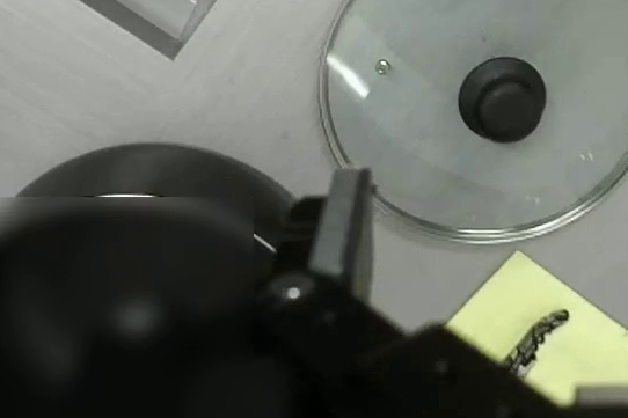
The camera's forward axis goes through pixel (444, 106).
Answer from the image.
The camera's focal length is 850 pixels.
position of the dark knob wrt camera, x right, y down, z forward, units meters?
(0.039, -0.011, 0.550)

